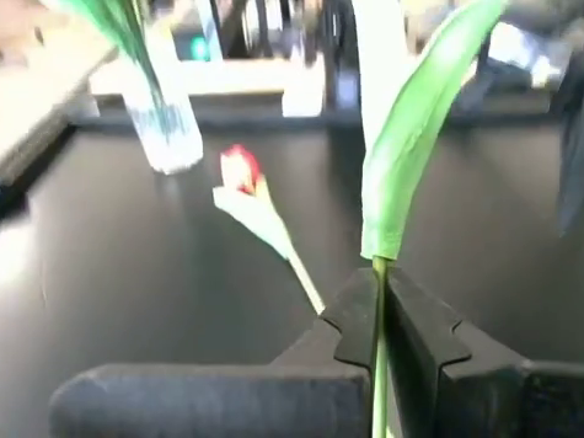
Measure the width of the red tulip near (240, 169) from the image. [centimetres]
4.7
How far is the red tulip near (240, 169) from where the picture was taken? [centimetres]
41.5
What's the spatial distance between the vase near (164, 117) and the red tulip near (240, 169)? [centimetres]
9.6
